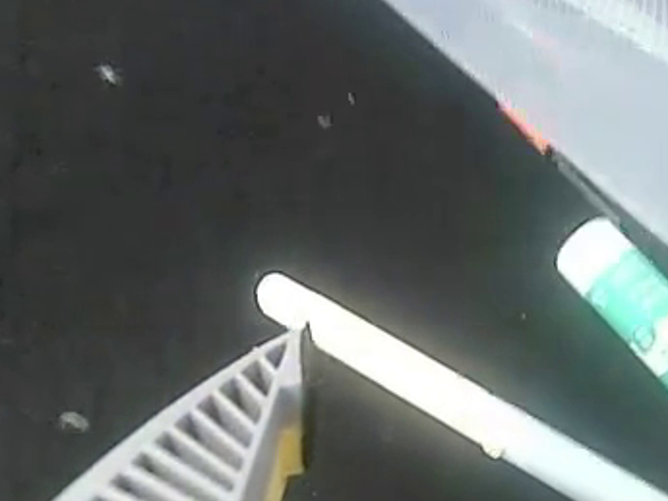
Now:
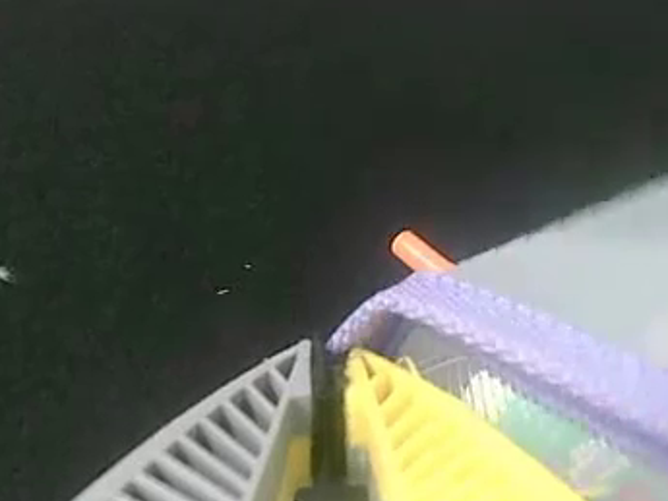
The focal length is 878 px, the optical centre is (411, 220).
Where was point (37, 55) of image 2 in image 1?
out of view
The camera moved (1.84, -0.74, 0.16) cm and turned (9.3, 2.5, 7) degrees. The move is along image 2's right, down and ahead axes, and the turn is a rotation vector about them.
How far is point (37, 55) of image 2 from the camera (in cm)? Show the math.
Match in image 1: out of view, so can't triangulate
Estimated depth ~ 41.6 cm
